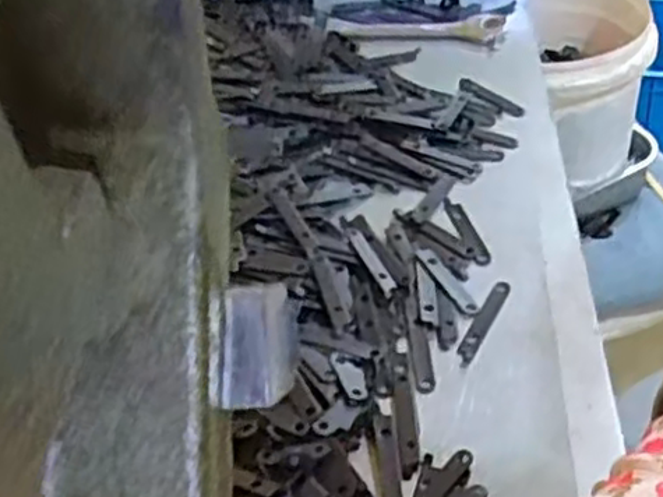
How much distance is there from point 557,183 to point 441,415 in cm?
17.0

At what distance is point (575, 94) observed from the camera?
743 millimetres

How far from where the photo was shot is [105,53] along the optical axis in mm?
145

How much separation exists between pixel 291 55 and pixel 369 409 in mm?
288

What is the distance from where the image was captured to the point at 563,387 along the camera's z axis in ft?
1.272

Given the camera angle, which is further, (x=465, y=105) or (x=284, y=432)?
(x=465, y=105)

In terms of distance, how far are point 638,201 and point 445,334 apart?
0.509 m

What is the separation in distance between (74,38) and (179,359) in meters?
0.050

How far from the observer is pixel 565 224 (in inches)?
18.40

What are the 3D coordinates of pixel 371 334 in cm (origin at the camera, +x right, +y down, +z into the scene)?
(1.9, 4.0, 42.6)

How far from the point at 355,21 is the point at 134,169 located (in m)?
0.527

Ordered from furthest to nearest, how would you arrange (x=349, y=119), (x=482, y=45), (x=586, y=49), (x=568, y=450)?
(x=586, y=49)
(x=482, y=45)
(x=349, y=119)
(x=568, y=450)

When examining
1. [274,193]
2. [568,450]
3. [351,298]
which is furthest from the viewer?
[274,193]

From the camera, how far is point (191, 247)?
0.146 meters

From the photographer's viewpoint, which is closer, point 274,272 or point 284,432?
point 284,432

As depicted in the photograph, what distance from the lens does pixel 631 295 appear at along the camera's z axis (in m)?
0.817

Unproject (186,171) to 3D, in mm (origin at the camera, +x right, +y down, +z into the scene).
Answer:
(-21, -11, 145)

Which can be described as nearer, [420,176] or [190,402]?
[190,402]

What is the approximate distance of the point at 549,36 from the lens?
2.951 feet

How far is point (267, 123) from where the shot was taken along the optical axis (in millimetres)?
548

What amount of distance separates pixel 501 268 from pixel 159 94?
32.7 centimetres

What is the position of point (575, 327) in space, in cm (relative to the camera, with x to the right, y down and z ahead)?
(11.3, 3.6, 41.5)

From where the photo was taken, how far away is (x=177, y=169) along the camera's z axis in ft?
0.476
